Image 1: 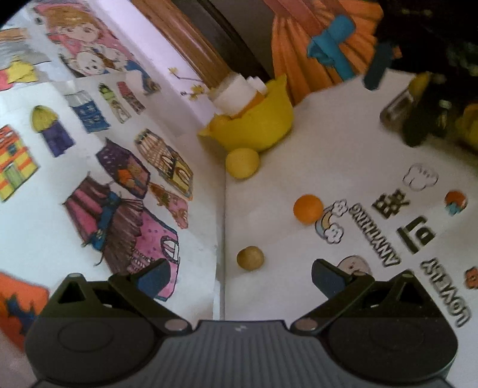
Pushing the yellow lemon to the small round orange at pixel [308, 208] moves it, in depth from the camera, closer
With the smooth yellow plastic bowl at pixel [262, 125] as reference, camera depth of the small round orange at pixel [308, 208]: closer.
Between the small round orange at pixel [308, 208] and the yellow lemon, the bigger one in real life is the yellow lemon.
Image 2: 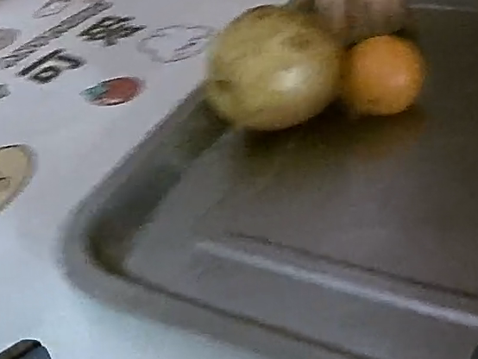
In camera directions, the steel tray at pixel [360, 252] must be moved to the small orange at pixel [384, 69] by 16 millimeters to the right, 72 millimeters up and 39 millimeters forward.
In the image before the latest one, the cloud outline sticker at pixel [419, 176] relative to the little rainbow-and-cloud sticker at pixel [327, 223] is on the right.
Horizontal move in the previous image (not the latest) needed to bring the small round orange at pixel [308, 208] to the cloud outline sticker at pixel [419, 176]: right.
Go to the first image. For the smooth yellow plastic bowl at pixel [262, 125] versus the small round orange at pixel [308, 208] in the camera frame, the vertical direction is up.
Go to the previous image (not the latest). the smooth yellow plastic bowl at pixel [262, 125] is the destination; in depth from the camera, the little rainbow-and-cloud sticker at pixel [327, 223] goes farther
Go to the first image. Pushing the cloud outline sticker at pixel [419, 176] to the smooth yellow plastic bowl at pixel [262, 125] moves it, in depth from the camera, farther
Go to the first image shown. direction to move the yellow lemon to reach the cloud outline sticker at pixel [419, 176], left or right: right
